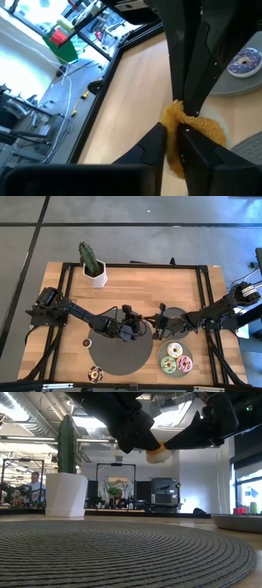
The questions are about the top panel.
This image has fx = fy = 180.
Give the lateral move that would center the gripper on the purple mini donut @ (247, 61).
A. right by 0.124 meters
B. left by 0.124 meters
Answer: A.
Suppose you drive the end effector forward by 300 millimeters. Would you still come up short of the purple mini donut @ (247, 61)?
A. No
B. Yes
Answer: A.
